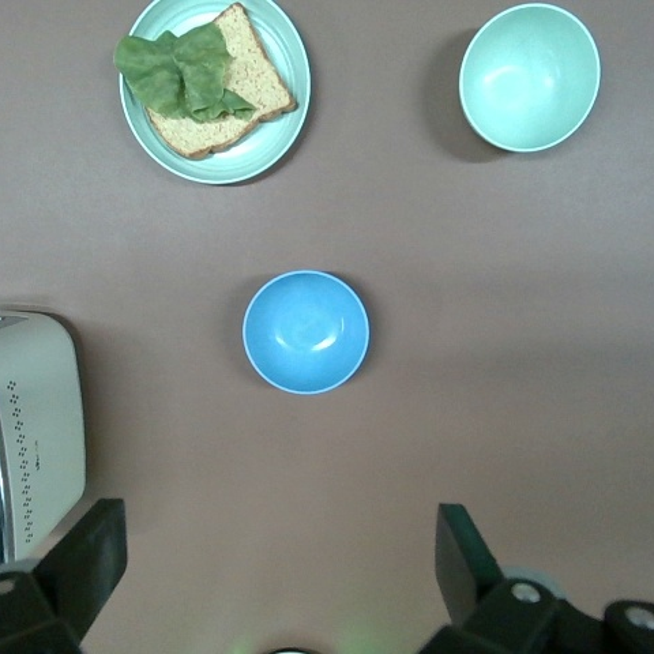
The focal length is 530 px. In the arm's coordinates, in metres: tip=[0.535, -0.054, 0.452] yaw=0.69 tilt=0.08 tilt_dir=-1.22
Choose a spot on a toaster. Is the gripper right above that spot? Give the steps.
Toaster: pixel (27, 435)
Spot straight below the gripper: (316, 322)
Offset right in the picture ≈ -0.283 m
Offset up in the picture ≈ -0.090 m
Picture right, in the arm's axes = (cos(yaw), sin(yaw)) = (cos(0.69), sin(0.69)) = (0.771, 0.637)
Picture up, in the arm's axes = (-sin(yaw), cos(yaw)) = (-0.637, 0.771)
Move = offset right * picture right + offset up * picture up = -0.283 * (0.771, 0.637) + (-0.090) * (-0.637, 0.771) = (-0.161, -0.250) m
Target = tip + move = (0.535, -0.054) + (-0.161, -0.250) = (0.374, -0.304) m
Distance to move = sqrt((-0.161)^2 + (-0.250)^2) = 0.297 m
Lined up (within 0.02 m)? 0.297 >= 0.02, so no
